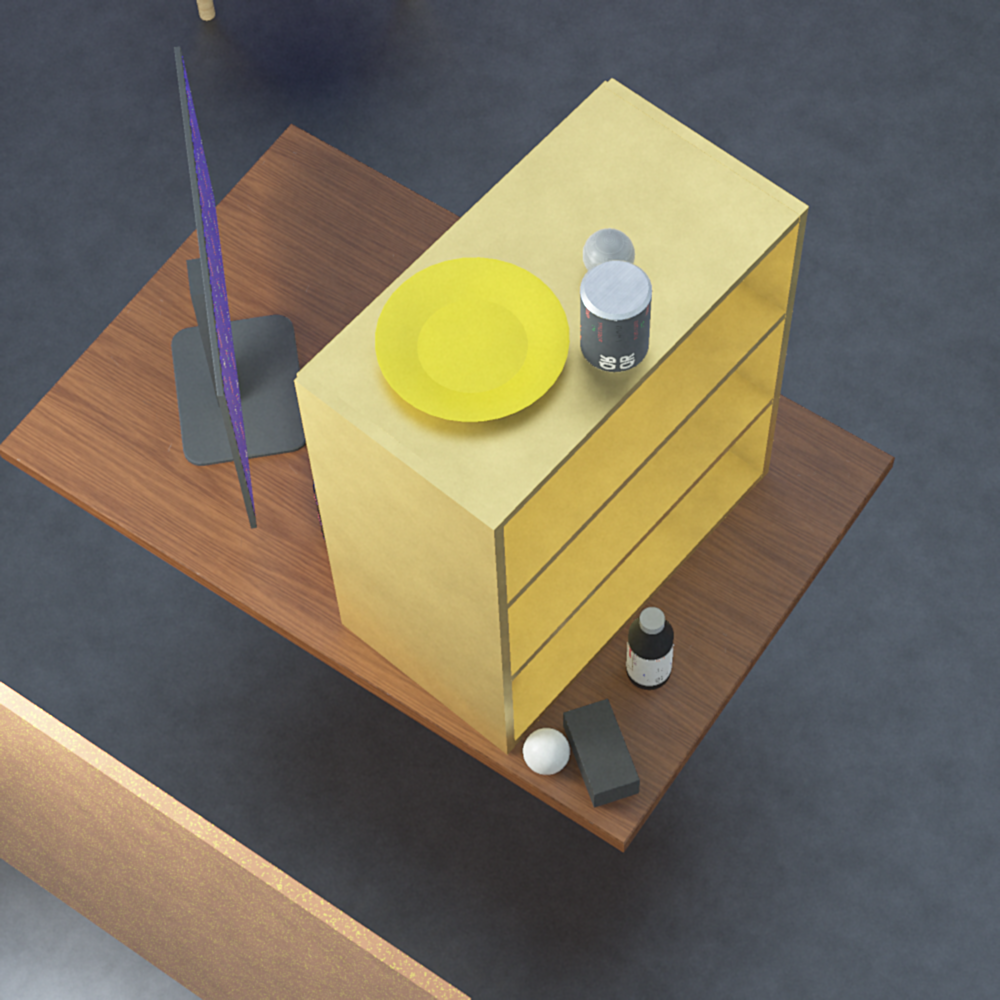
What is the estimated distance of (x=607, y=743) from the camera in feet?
9.403

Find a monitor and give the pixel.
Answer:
(252, 349)

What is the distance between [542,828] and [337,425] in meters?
1.202

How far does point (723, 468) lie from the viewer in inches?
121.36

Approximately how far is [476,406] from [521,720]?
0.600 m

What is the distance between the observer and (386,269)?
3269 mm

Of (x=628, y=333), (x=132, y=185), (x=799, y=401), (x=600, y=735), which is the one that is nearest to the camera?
(x=628, y=333)

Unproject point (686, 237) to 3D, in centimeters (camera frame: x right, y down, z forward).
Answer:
(20.5, -28.8, 256.1)

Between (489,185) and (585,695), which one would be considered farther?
(489,185)

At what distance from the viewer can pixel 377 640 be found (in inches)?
116.04

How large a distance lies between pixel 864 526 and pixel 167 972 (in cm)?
130.0

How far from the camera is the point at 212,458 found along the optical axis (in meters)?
3.116

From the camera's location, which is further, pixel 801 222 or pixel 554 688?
pixel 554 688

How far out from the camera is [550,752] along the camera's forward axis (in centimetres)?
285.2

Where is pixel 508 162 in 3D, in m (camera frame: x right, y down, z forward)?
(0.015, -0.597, 4.125)

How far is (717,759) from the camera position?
3566 mm

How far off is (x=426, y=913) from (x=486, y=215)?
1.281 meters

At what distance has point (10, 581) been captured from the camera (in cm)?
374.6

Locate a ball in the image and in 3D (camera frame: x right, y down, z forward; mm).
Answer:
(546, 751), at (57, 308, 2851)
